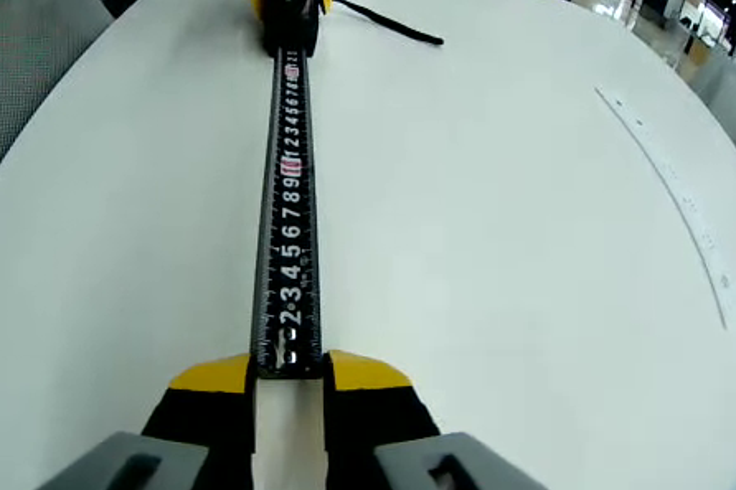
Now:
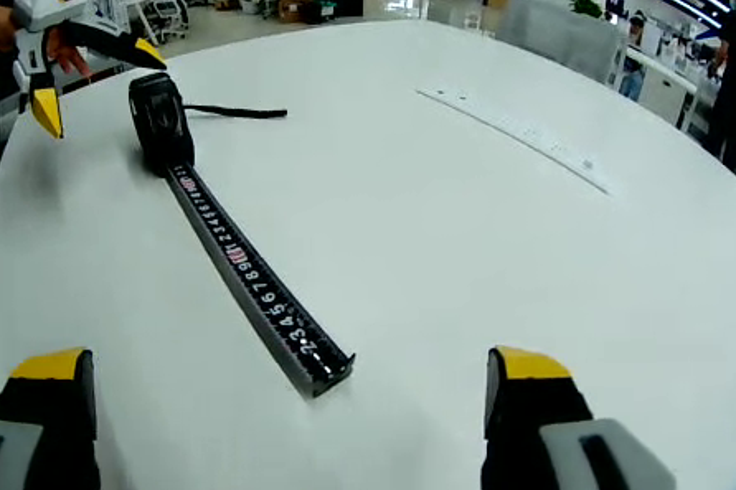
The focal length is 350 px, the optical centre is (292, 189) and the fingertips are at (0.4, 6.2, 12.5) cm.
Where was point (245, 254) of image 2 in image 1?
[300, 169]
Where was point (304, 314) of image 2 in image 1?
[313, 274]
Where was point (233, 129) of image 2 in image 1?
[377, 38]
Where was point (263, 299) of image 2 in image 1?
[283, 231]
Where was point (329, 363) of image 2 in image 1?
[298, 352]
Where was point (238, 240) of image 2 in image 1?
[304, 150]
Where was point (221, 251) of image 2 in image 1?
[277, 155]
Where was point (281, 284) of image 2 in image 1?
[314, 223]
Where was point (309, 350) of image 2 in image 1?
[290, 321]
